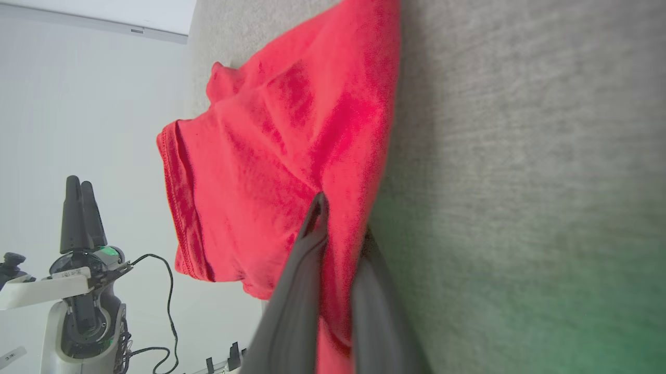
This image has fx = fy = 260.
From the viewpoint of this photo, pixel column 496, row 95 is 65 mm away.
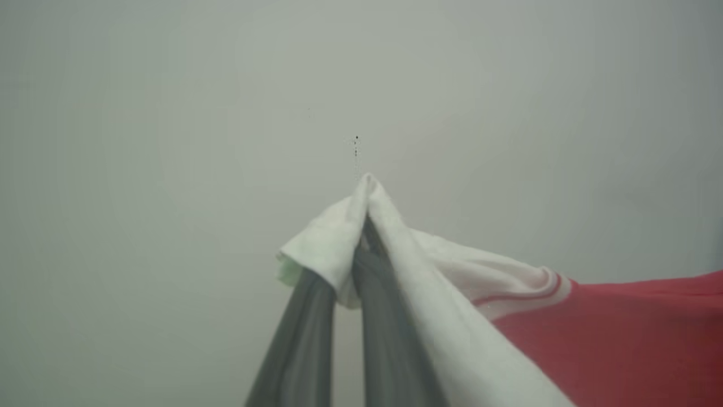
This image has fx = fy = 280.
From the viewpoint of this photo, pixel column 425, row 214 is 533 mm away.
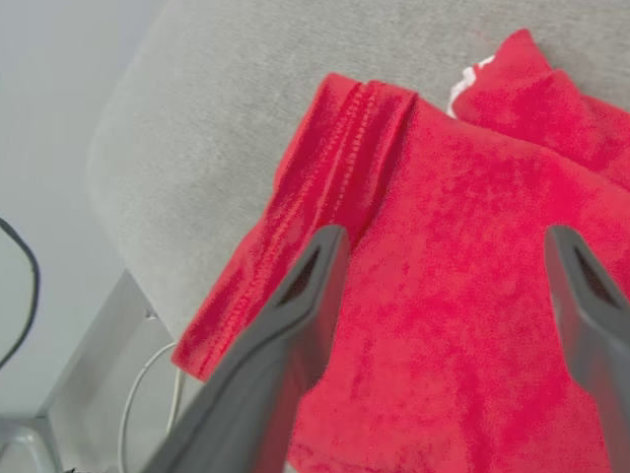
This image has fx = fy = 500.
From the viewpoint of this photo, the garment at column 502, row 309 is 147 mm away.
